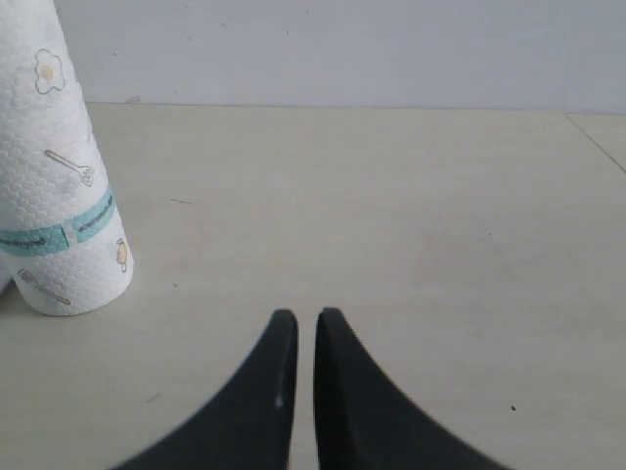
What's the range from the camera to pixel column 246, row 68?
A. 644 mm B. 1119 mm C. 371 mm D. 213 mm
A
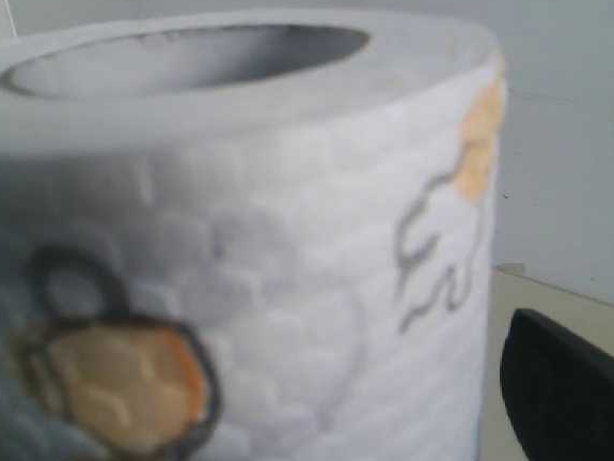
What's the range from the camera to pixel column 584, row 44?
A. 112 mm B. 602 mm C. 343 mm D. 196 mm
C
